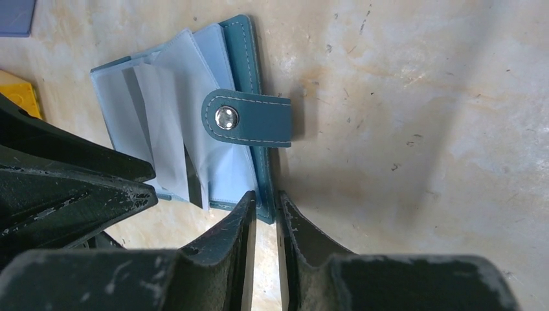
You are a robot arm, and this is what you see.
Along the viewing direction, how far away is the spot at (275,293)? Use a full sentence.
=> The spot at (275,293) has a depth from the camera of 17.9 centimeters.
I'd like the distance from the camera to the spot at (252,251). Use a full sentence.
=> The estimated depth of the spot at (252,251) from the camera is 12.2 centimeters.
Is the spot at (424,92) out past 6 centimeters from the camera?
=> yes
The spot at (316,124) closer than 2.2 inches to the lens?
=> no
